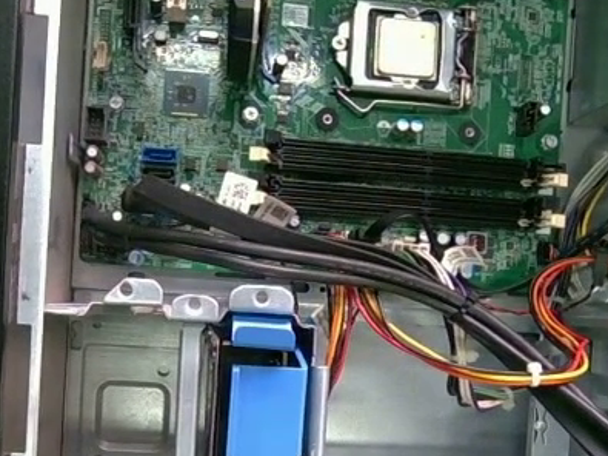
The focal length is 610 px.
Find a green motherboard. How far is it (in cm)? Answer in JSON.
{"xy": [162, 90], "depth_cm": 29.9}
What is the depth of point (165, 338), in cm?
31.4
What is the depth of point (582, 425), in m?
0.231
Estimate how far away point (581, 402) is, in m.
0.230
